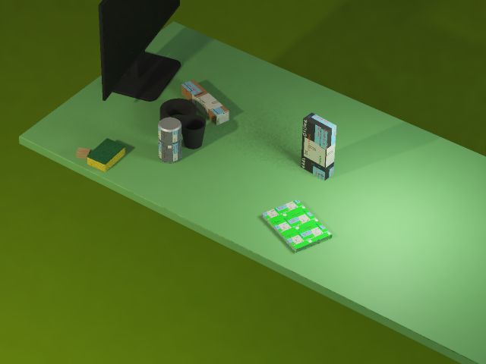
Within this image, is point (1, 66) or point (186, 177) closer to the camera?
point (186, 177)

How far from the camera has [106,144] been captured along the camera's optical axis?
4903mm

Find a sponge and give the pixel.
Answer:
[105, 155]

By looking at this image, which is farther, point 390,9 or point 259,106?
point 390,9

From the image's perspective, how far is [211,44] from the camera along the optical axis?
17.540 ft

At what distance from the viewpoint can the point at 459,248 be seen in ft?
15.21

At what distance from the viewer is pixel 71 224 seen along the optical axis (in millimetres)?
5746

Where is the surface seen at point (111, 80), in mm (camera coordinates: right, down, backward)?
(-382, -294, -4957)

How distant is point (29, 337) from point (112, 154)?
78.7 cm

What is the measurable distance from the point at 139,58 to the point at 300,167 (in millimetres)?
639

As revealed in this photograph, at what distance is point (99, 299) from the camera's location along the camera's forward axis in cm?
546.8

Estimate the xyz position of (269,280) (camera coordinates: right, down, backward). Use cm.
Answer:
(8.7, 32.1, -554.8)

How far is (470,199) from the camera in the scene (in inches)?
188.72

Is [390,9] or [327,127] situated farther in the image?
[390,9]

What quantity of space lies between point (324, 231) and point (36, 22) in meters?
2.36

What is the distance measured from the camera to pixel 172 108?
504.8 cm

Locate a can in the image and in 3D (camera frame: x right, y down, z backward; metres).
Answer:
[169, 139], at (-0.207, -0.119, -4.834)

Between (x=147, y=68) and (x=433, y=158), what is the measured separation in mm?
934

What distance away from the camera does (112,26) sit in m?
4.86
